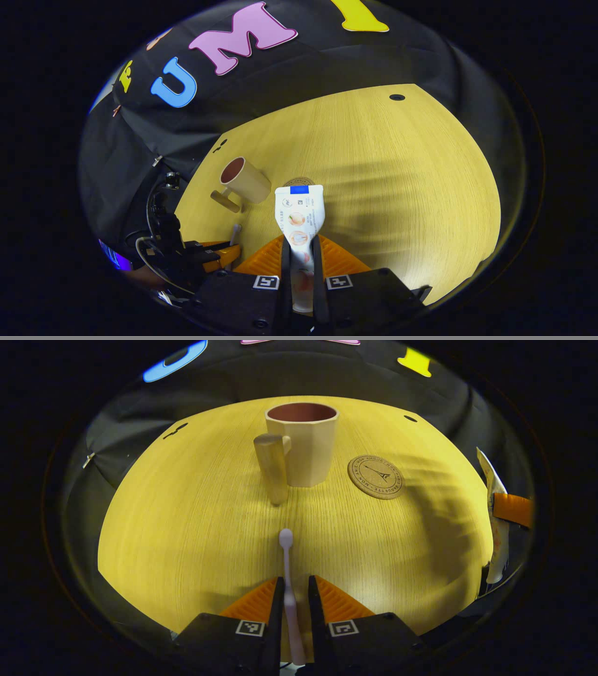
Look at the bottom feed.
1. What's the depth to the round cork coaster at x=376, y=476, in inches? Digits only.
8.3
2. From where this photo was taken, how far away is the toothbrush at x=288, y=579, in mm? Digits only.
138
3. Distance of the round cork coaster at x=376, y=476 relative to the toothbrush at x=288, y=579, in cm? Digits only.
19.6
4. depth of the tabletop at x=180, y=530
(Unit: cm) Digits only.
17.2
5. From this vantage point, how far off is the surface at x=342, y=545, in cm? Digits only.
16.3
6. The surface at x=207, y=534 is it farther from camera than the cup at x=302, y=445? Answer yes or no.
Yes
